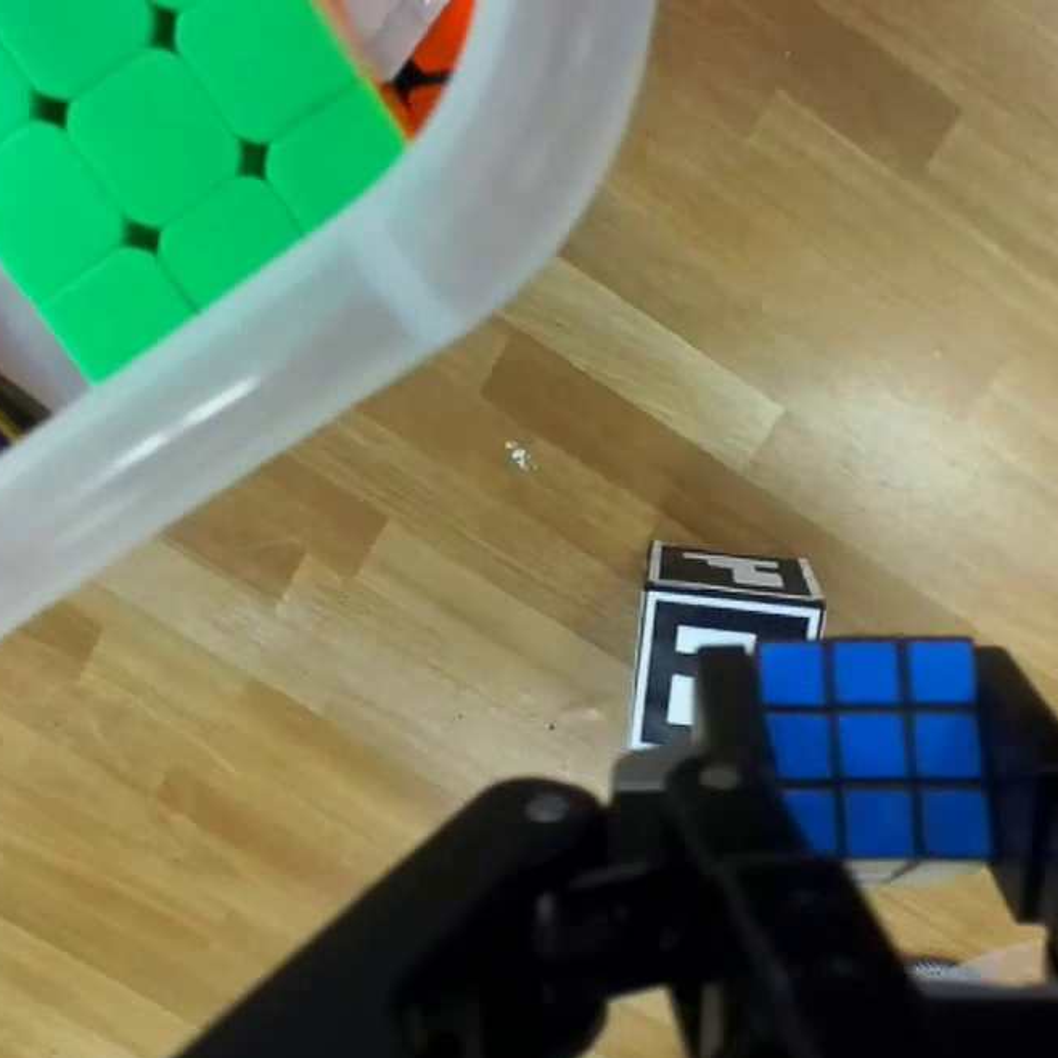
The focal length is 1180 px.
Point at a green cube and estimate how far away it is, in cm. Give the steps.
Position in the image: (121, 307)
Opposite edges: (67, 348), (165, 275)
Apparent span = √((165 − 67)² + (348 − 275)²) = 122 px
True span ≈ 1.7 cm
Distance = focal length × true span / apparent span = 1180 × 1.7 / 122 = 16.4 cm
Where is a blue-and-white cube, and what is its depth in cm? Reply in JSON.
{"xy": [864, 697], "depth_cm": 15.5}
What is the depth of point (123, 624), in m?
0.422
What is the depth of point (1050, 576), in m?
0.414
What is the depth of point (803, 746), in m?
0.151
